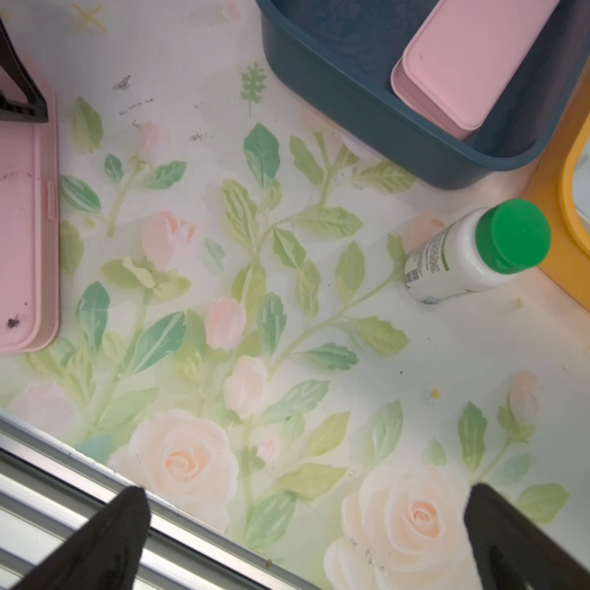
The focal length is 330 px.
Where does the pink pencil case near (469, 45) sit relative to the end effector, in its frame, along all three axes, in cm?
Right 14 cm, up 15 cm, forward 29 cm.
